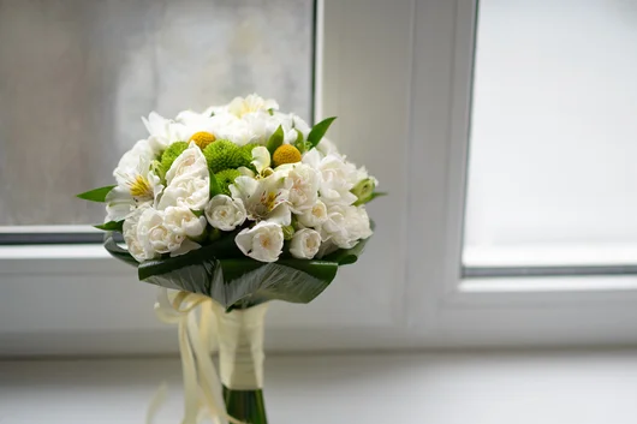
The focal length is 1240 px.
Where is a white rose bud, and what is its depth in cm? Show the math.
Position in the image: (134, 237)
Endpoints: (131, 213), (140, 261)
Size in the image = sqrt((140 - 131)^2 + (261 - 213)^2) = 49 px
Physical size: about 4.2 cm
Depth = focal length * physical size / size in the image = 1240 * 4.2 / 49 = 106.3 cm
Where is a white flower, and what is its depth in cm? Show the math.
Position in the image: (134, 181)
Endpoints: (115, 220), (149, 144)
Size in the image = sqrt((149 - 115)^2 + (220 - 144)^2) = 83 px
Physical size: about 7.3 cm
Depth = focal length * physical size / size in the image = 1240 * 7.3 / 83 = 109.1 cm
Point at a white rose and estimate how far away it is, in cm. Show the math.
Position in the image: (186, 181)
Endpoints: (178, 205), (198, 149)
Size in the image = sqrt((198 - 178)^2 + (205 - 149)^2) = 59 px
Physical size: about 5.0 cm
Depth = focal length * physical size / size in the image = 1240 * 5.0 / 59 = 105.1 cm
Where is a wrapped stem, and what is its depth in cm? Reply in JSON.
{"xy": [243, 366], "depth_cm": 117.5}
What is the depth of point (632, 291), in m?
1.399
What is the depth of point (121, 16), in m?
1.266
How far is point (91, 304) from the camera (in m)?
1.325
